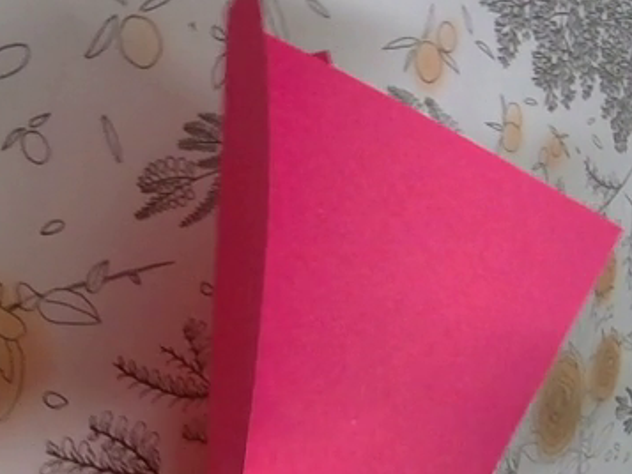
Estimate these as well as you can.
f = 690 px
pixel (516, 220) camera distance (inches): 5
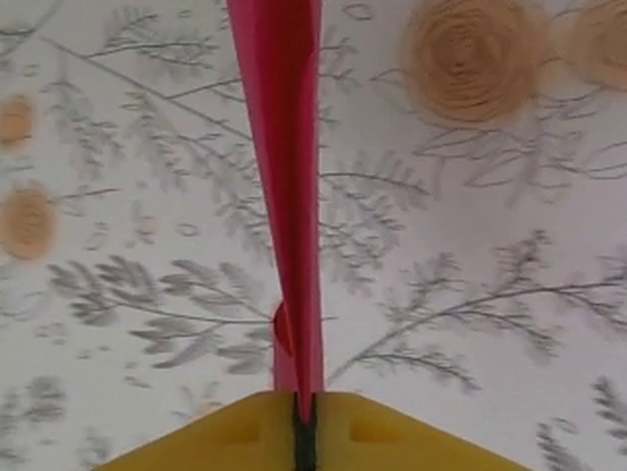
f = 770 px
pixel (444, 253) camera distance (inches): 9
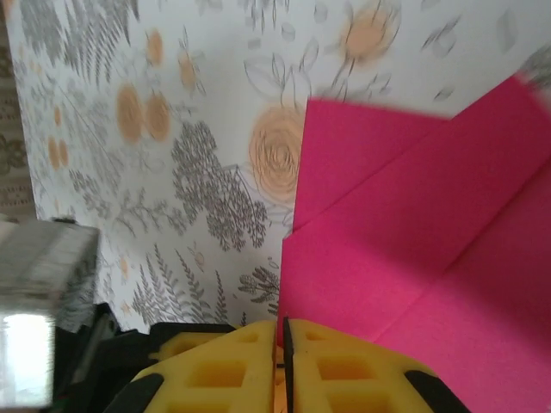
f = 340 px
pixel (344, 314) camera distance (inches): 5
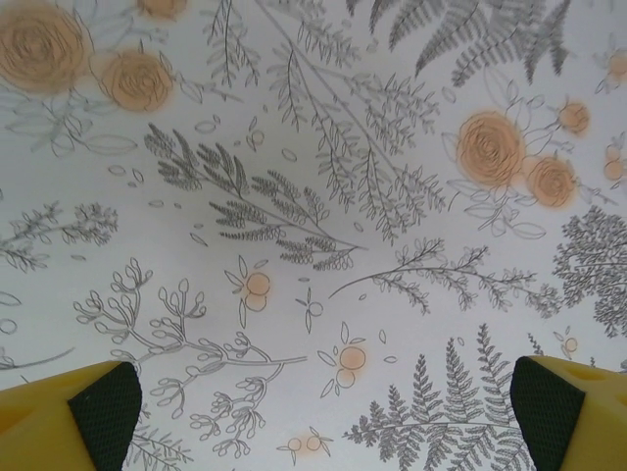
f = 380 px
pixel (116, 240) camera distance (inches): 6
